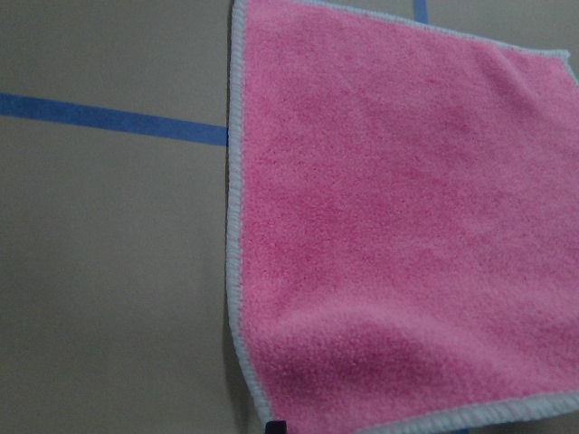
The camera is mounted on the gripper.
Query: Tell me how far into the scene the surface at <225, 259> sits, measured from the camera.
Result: 0.191 metres
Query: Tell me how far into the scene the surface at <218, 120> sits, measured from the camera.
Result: 0.206 metres
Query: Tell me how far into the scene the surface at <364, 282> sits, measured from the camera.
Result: 0.201 metres
